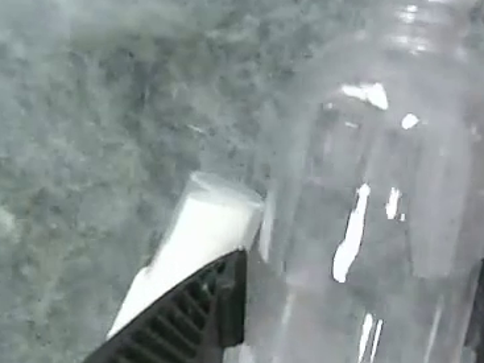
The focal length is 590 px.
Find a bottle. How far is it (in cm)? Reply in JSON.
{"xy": [391, 156], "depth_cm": 11.9}
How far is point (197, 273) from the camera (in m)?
0.118
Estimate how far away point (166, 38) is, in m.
0.131
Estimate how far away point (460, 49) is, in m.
0.130
